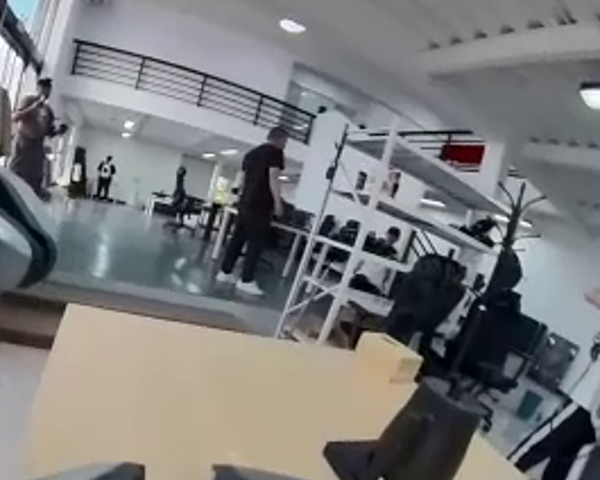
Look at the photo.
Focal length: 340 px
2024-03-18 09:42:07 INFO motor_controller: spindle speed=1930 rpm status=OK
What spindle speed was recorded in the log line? The recorded spindle speed was 1930 rpm.
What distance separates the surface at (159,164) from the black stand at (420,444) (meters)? about 5.84 m
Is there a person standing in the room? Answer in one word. Yes
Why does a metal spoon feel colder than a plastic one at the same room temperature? Metal conducts heat away from your hand faster than plastic does.
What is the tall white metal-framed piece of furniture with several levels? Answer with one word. Shelf
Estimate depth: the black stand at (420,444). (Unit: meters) about 0.43 m
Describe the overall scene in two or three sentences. A tilted view looks across a light wooden table into a bright, open workspace with white walls and a shiny floor. Several people are standing or sitting around the room, near desks, office chairs and a white metal shelving unit. A balcony with a dark railing runs along the upper level.
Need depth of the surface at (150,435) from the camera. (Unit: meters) about 0.39 m
